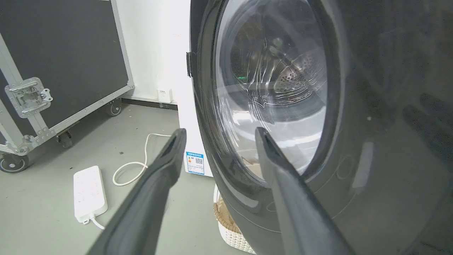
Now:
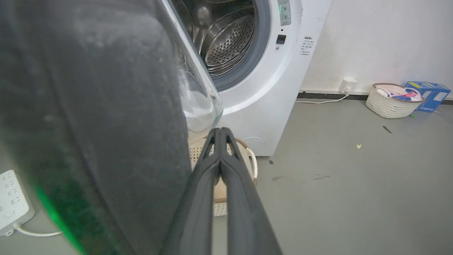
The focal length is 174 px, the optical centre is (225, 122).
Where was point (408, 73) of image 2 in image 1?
out of view
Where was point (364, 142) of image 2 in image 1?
out of view
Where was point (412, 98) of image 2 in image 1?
out of view
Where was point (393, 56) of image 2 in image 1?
out of view
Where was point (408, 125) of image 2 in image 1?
out of view
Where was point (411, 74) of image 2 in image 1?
out of view
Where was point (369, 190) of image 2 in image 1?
out of view
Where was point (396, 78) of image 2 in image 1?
out of view
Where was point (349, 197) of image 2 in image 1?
out of view
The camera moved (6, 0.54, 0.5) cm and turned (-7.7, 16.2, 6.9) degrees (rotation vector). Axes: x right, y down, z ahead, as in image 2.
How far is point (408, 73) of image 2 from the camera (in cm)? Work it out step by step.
Match in image 1: out of view, so can't triangulate
Depth ≈ 115.8 cm
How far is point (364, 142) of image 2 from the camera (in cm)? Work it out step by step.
Match in image 1: out of view, so can't triangulate
Depth ≈ 90.0 cm
